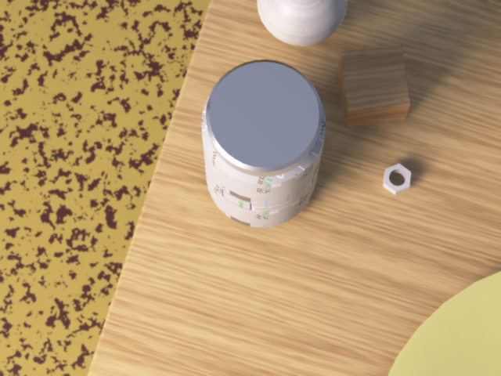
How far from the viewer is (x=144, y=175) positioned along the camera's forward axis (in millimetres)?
1939

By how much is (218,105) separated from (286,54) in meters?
0.17

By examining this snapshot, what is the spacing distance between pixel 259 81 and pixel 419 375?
21.6 centimetres

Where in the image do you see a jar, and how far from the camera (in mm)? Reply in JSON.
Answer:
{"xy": [262, 142], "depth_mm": 859}

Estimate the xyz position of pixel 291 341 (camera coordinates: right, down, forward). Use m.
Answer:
(0.025, 0.094, 0.976)

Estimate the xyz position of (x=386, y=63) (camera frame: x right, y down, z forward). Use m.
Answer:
(0.083, -0.076, 0.977)

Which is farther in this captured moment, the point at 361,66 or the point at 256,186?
the point at 361,66

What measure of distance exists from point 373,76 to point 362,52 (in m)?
0.02

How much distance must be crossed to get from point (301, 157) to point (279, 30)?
0.489 feet

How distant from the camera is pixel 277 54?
1018 millimetres

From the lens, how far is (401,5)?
3.366ft

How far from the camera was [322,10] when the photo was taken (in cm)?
97.2

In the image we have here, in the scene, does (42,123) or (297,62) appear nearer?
(297,62)

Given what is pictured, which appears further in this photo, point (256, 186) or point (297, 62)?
point (297, 62)

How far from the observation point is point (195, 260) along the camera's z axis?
3.238 ft

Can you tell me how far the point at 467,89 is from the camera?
39.89 inches

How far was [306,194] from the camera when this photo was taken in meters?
0.95

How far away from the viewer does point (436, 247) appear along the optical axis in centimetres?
99.0
